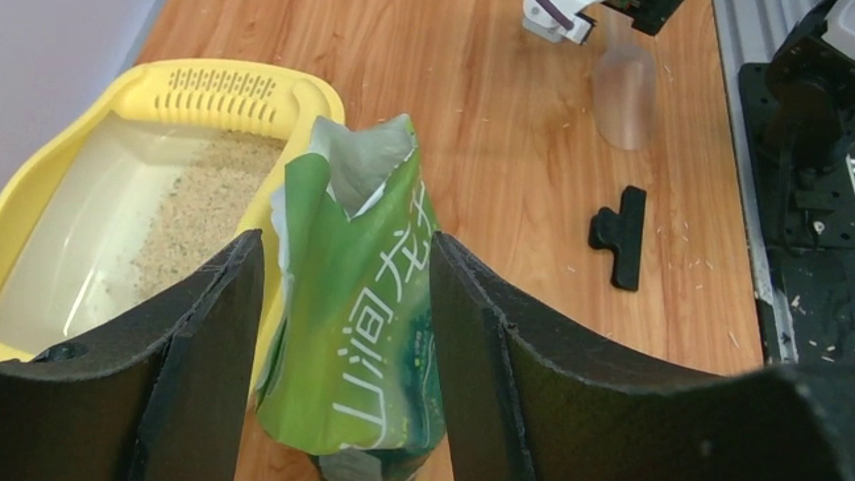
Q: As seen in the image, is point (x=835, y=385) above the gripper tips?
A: no
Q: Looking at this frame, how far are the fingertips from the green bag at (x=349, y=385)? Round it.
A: 18 cm
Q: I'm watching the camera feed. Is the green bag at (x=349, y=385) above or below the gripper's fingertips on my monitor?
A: below
